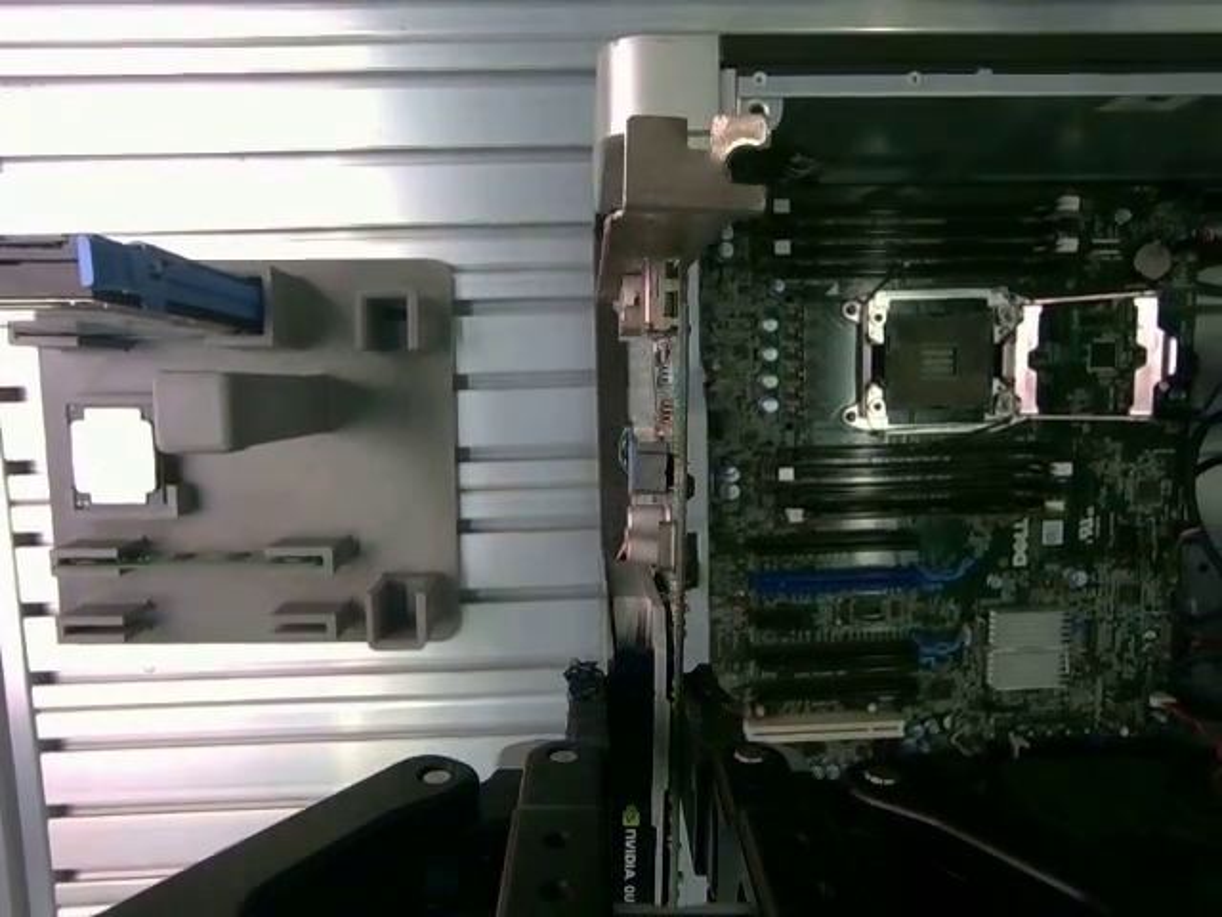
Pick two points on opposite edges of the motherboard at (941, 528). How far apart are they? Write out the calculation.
Physical span ≈ 30.7 cm
Opposite edges: (936, 750), (950, 186)
Span in pixels = sqrt((950 - 936)^2 + (750 - 186)^2) = 564 px
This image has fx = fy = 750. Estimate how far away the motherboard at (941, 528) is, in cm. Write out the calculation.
Distance from the camera = focal length * physical span / span in pixels = 750 * 30.7 / 564 = 40.8 cm
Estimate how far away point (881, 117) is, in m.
0.27
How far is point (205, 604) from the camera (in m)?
0.41
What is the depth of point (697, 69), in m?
0.23
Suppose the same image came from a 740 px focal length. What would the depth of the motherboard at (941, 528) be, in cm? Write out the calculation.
Distance from the camera = focal length * physical span / span in pixels = 740 * 30.7 / 564 = 40.3 cm
